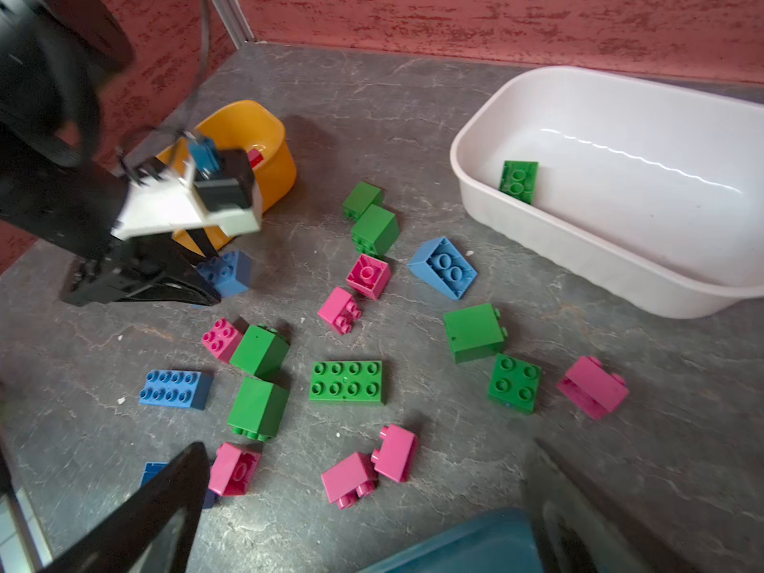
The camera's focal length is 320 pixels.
Prompt: Always grabbing the leftmost remaining item in view, which of the pink brick at (597, 390) or the small green brick at (343, 380) gets picked second?
Response: the pink brick

Prompt: Which horizontal direction in the image must a gripper holding the pink brick at (597, 390) go to deliver it to the small green brick at (343, 380), right or left?
Response: left

